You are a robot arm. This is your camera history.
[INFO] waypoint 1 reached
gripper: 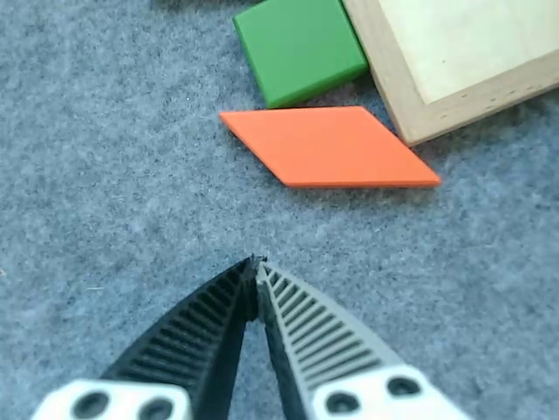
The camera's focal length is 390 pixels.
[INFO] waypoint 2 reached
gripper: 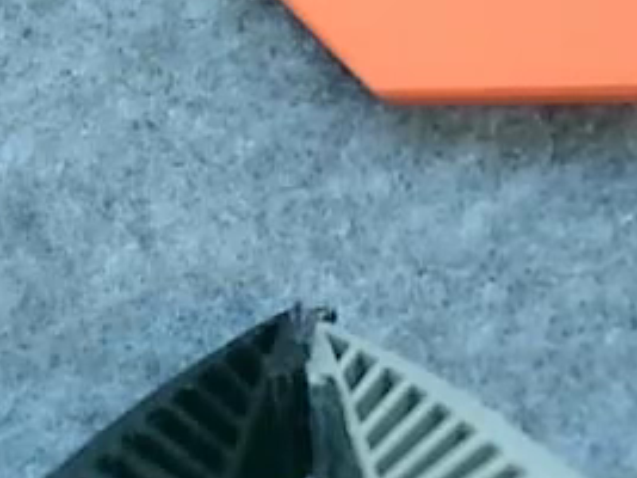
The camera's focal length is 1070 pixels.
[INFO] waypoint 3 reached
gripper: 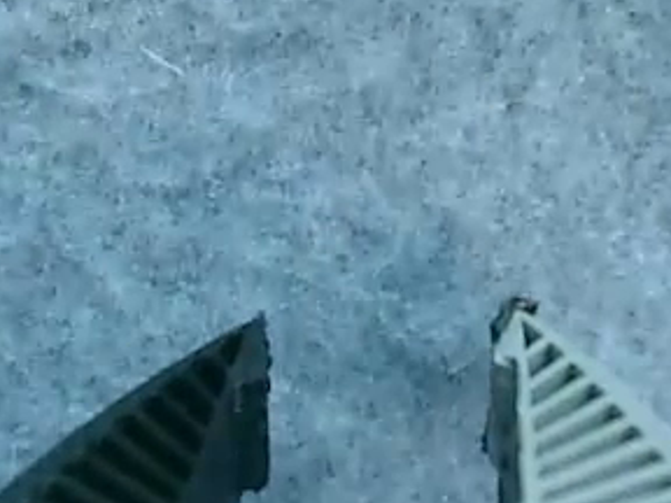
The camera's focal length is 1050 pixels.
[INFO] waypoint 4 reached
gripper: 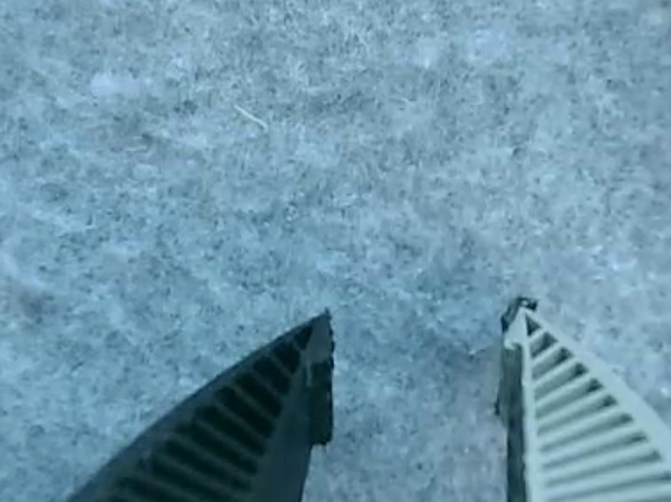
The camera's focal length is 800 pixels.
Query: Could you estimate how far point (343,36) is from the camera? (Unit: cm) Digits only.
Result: 13.2
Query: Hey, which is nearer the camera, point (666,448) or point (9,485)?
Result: point (666,448)
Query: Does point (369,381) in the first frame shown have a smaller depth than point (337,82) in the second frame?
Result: Yes
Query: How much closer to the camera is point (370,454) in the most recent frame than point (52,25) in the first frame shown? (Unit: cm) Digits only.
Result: 2.9
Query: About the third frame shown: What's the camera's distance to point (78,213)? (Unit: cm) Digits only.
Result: 13.3
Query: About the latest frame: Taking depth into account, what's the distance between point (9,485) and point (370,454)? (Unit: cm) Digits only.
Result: 6.0
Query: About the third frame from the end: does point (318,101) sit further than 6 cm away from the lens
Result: Yes
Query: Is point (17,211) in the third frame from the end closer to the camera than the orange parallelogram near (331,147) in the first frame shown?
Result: No
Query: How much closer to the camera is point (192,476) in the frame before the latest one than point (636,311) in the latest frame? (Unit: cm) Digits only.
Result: 2.3
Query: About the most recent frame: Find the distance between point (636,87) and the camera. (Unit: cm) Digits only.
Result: 12.6
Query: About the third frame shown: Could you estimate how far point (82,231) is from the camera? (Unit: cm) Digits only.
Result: 13.3
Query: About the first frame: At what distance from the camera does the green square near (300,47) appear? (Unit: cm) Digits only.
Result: 12.8
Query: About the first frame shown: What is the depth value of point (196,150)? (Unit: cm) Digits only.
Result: 14.4
